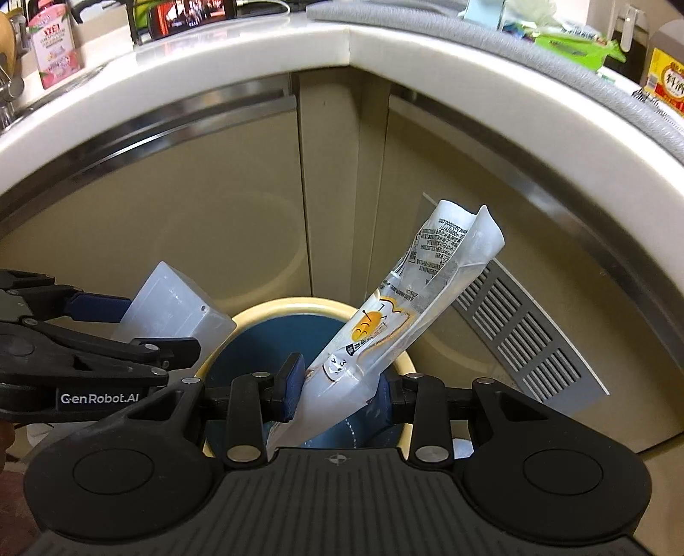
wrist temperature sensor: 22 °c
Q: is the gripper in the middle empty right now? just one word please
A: no
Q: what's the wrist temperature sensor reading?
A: the wrist temperature sensor reads 22 °c.
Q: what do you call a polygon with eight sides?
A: an octagon
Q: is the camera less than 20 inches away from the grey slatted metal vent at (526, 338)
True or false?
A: true
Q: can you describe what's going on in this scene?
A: a black gripper is holding a crumpled plastic wrapper over a round bin with a blue inside and a pale yellow rim. another gripper on the left, labelled genrobot.ai, is holding a translucent whitish item. behind them are beige cabinet panels under a white counter with various items on top.
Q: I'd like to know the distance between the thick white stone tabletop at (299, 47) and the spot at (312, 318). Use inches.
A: Estimated: 13.4 inches.
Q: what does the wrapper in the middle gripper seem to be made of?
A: it looks like thin, partly see-through plastic.
